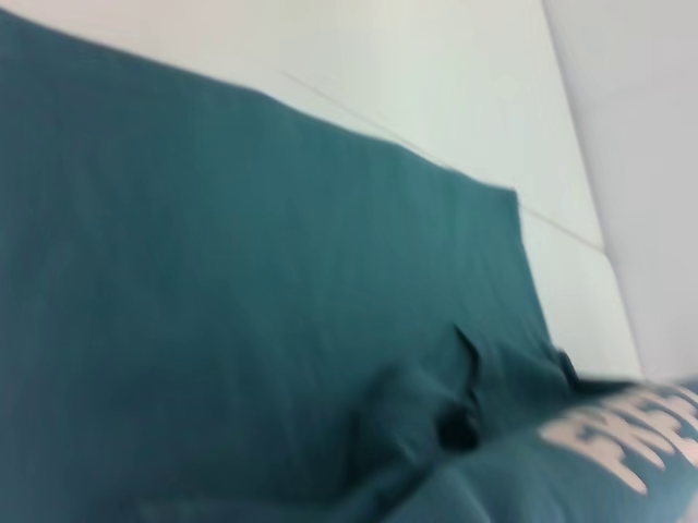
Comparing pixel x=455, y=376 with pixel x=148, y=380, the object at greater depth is pixel x=455, y=376.
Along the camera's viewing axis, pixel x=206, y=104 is 35.3 cm out.
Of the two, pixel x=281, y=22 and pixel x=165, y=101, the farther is pixel x=281, y=22.
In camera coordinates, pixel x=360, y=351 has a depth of 38.5 cm.
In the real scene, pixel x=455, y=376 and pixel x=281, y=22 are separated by 26.4 cm, point to point.
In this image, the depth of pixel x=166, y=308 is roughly 29.0 cm.
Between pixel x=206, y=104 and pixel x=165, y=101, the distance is 2.8 cm.
